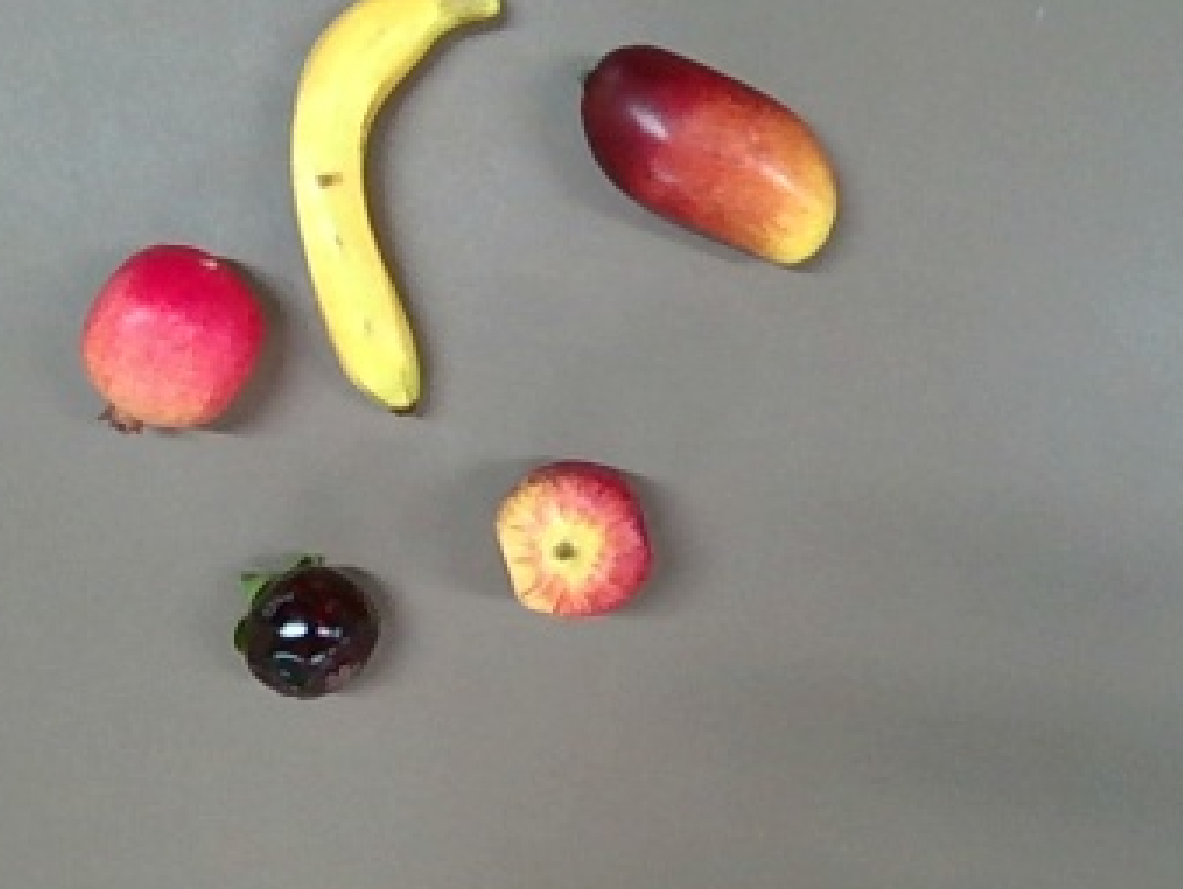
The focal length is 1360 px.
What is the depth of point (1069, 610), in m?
0.633
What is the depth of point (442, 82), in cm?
61.7
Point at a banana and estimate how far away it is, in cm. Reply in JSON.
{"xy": [372, 47], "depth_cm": 58.6}
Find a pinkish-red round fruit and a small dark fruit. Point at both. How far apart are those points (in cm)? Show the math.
Pinkish-red round fruit: pixel (169, 337), depth ≈ 57.5 cm
Small dark fruit: pixel (309, 617), depth ≈ 60.3 cm
Difference in the image plane ≈ 13.3 cm
Depth difference = 60.3 - 57.5 = 2.8 cm
Distance = √(difference in the image plane² + depth difference²) = √(13.3² + 2.8²) = 13.6 cm
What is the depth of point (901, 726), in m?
0.643
